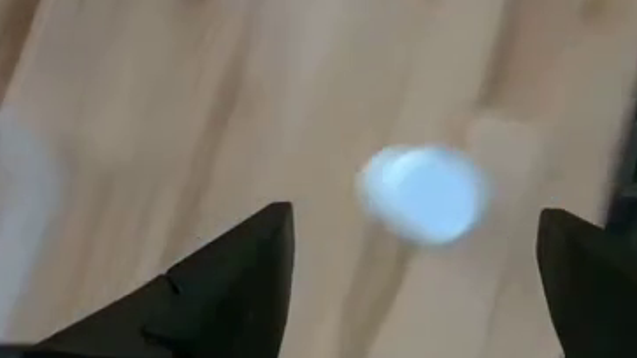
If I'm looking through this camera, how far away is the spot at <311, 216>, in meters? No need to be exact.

0.30

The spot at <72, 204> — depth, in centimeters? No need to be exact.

28

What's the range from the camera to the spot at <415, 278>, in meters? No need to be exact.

0.30

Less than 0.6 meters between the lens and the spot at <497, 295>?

Yes.

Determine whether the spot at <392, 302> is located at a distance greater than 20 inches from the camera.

No.

